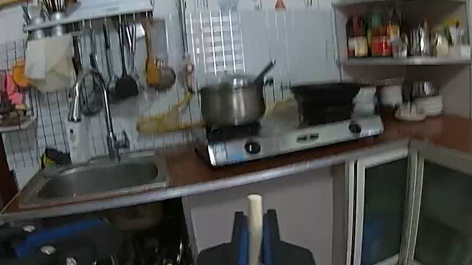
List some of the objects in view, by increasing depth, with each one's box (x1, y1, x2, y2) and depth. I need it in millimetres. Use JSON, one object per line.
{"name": "silver gas stove", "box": [194, 116, 383, 166], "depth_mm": 1067}
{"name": "stainless steel sink", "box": [20, 154, 167, 206], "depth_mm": 1121}
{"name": "white cloth", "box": [25, 35, 74, 92], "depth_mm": 1125}
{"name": "stainless steel pot", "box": [199, 64, 272, 127], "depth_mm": 1174}
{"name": "black ladle", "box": [115, 19, 139, 99], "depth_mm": 1263}
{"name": "metal faucet", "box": [68, 68, 130, 162], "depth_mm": 1288}
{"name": "stainless steel pot", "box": [409, 22, 432, 56], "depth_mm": 1446}
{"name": "stainless steel pot", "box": [408, 81, 439, 100], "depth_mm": 1650}

